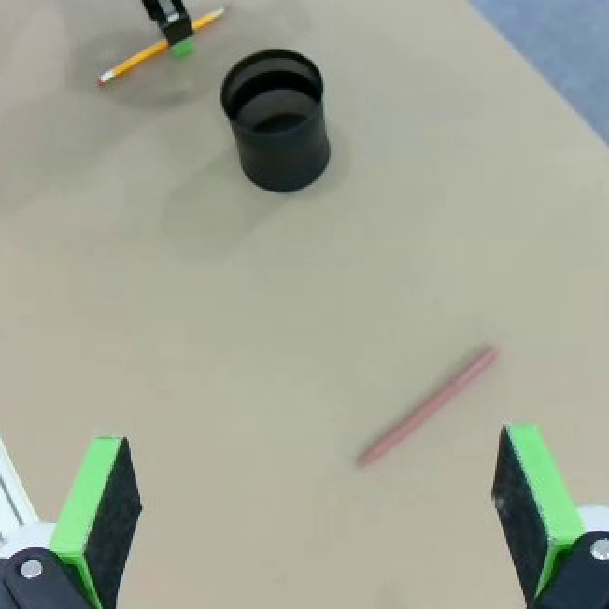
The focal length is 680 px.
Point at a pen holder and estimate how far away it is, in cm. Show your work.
Position in the image: (273, 88)
Edge pixels: (267, 50), (282, 191)
Size in pixels = √((282 - 267)² + (191 - 50)²) = 142 px
True size ≈ 12.2 cm
Depth = focal length × true size / size in pixels = 680 × 12.2 / 142 = 58.4 cm
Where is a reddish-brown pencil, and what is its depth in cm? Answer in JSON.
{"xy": [430, 406], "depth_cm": 51.1}
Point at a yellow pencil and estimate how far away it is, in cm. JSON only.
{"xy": [212, 15], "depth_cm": 67.4}
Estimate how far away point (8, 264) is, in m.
0.596
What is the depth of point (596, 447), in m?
0.490
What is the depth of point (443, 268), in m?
0.558
